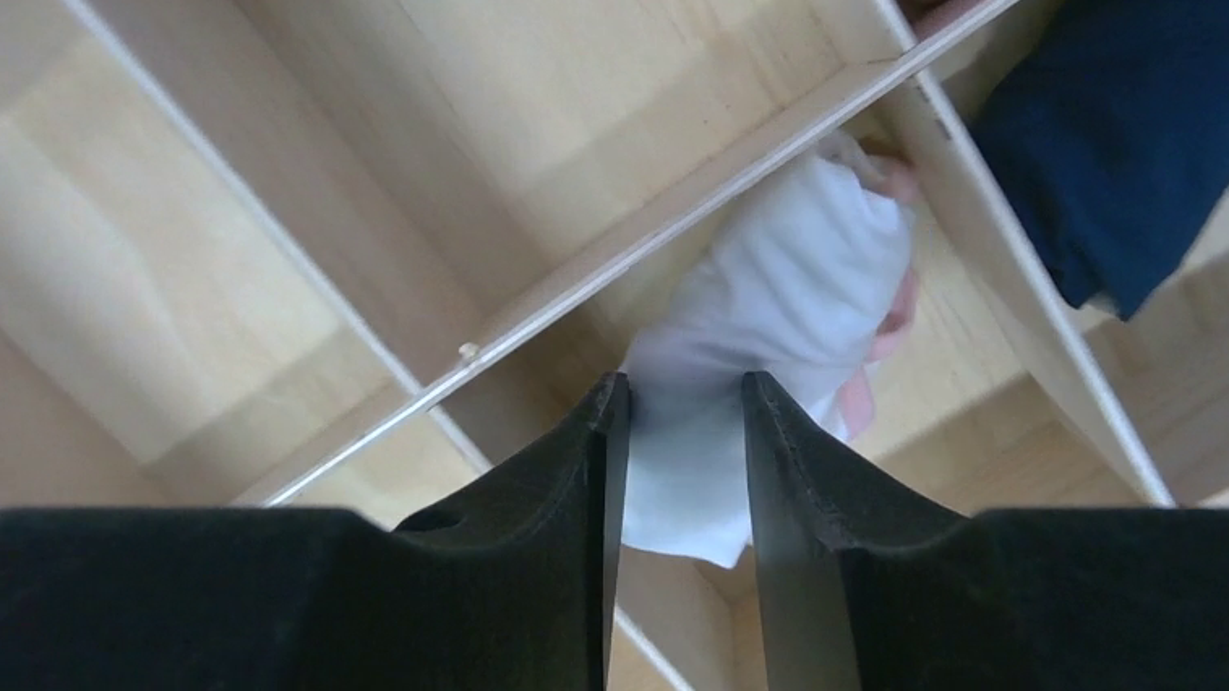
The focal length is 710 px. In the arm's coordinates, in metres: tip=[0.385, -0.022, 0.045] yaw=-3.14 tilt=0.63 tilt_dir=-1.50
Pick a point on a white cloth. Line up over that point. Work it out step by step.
White cloth: pixel (785, 294)
Spot straight below the gripper: (688, 385)
Error right in the picture ≈ 0.020 m
Error up in the picture ≈ 0.022 m
Picture right, in the arm's axes = (cos(yaw), sin(yaw)) = (cos(-3.14), sin(-3.14)) = (-1.000, -0.002)
Picture up, in the arm's axes = (-sin(yaw), cos(yaw)) = (0.002, -1.000)
Move = error right * picture right + error up * picture up = 0.020 * (-1.000, -0.002) + 0.022 * (0.002, -1.000) = (-0.020, -0.022) m
New position = tip + move = (0.385, -0.022) + (-0.020, -0.022) = (0.365, -0.044) m
Length of the move = sqrt((-0.020)^2 + (-0.022)^2) = 0.030 m
Already lined up (within 0.02 m)? 0.030 >= 0.02, so no
